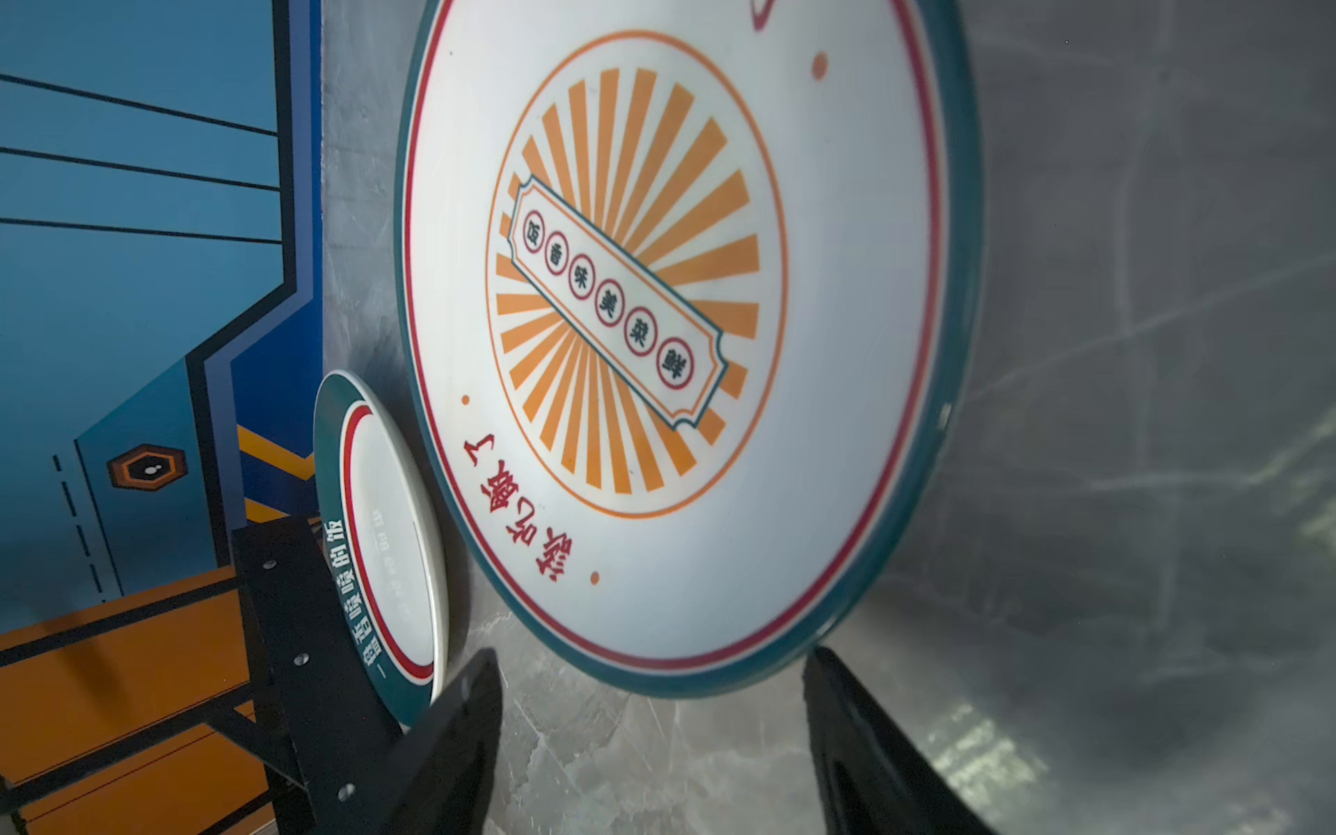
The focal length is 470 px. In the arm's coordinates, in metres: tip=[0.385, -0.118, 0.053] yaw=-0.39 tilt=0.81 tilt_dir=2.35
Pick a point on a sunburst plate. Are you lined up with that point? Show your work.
Sunburst plate: at (652, 325)
Spot straight below the gripper: (709, 622)
Gap right in the image ≈ -0.030 m
Gap up in the image ≈ 0.063 m
Image right, in the arm's axes = (cos(yaw), sin(yaw)) = (cos(-0.39), sin(-0.39)) = (0.925, -0.380)
Image up, in the arm's axes = (-sin(yaw), cos(yaw)) = (0.380, 0.925)
Move = gap right × image right + gap up × image up = -0.030 × (0.925, -0.380) + 0.063 × (0.380, 0.925) = (-0.004, 0.070) m
Target = tip + move = (0.385, -0.118) + (-0.004, 0.070) = (0.381, -0.048) m
Length of the move = √((-0.004)² + 0.070²) = 0.070 m
Lined up (within 0.02 m)? 0.070 ≥ 0.02, so no
